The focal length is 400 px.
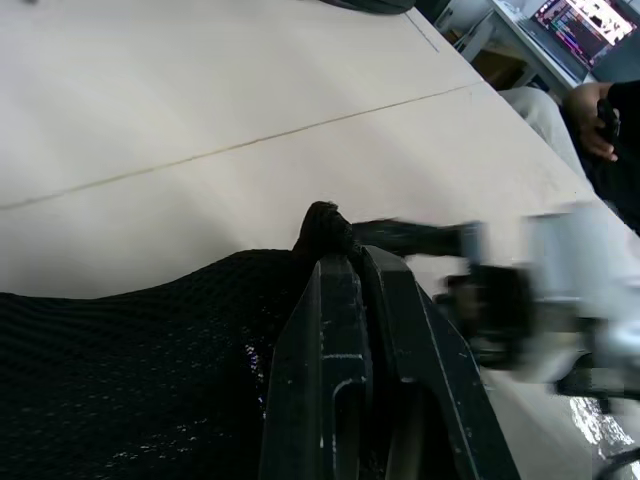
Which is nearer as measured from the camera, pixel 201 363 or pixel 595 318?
pixel 201 363

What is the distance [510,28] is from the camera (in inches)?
49.11

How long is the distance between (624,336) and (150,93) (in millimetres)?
273

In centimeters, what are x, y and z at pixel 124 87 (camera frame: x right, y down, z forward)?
(-12.2, -9.6, 24.3)

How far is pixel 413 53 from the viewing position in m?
0.539

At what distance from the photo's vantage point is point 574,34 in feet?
4.274

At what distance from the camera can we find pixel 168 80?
266mm

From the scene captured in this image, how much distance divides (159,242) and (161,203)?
0.082 feet

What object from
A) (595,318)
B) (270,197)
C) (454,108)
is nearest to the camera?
(595,318)

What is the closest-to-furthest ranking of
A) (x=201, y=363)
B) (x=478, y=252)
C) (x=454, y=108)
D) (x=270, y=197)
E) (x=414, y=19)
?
(x=201, y=363), (x=478, y=252), (x=270, y=197), (x=454, y=108), (x=414, y=19)

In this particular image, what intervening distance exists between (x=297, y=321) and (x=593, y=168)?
1.045 metres

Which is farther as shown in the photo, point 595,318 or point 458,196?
point 458,196

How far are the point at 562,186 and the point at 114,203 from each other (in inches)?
21.69

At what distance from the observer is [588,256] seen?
0.130 metres

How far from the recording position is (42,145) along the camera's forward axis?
0.193 m

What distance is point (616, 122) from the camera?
2.872 ft

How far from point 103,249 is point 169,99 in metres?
0.124

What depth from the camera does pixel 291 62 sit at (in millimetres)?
362

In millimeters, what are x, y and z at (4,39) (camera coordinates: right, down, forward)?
(-177, -113, 218)

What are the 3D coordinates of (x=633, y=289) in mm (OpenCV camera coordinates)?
(98, 15, 122)

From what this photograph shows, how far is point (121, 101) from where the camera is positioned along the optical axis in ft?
0.771

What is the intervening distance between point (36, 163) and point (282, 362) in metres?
0.190

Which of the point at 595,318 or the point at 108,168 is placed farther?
the point at 108,168
